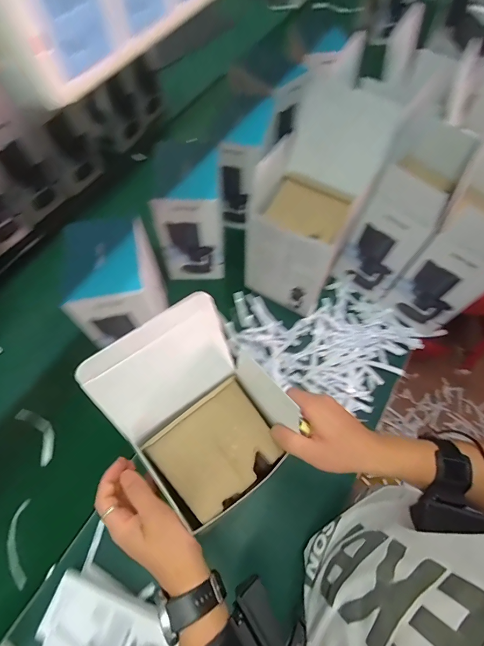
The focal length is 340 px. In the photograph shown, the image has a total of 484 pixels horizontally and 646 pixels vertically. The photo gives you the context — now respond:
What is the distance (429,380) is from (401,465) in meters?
1.265

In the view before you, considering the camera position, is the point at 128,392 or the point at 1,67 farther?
the point at 128,392

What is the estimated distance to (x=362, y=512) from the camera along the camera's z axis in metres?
0.470

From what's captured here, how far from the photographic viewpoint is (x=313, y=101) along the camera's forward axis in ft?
1.784

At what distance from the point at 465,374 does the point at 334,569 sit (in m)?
1.379

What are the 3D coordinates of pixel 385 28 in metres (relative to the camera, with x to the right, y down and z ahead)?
(0.480, -0.987, 1.151)

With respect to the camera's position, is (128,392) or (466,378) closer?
(128,392)

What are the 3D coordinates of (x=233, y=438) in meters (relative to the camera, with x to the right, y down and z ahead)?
(-0.010, 0.135, 0.401)

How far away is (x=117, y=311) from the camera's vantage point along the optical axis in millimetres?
526

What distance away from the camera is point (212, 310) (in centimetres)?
36.2

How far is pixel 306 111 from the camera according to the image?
1.853ft

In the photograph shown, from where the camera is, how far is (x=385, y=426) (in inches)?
53.98

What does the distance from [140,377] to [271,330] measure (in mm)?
395

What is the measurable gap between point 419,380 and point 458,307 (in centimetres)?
95.6

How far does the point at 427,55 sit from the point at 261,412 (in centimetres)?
67.0

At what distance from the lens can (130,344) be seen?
334 millimetres

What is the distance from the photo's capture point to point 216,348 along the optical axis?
39.4 cm

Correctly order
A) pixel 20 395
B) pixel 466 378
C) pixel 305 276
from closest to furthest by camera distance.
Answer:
pixel 305 276, pixel 20 395, pixel 466 378

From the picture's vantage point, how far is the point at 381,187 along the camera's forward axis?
0.548 metres

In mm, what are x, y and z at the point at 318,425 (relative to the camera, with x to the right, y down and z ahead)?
(85, 114, 384)

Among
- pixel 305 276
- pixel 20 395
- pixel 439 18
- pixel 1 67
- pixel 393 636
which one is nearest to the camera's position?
pixel 1 67

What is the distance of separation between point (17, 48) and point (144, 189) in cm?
104.9
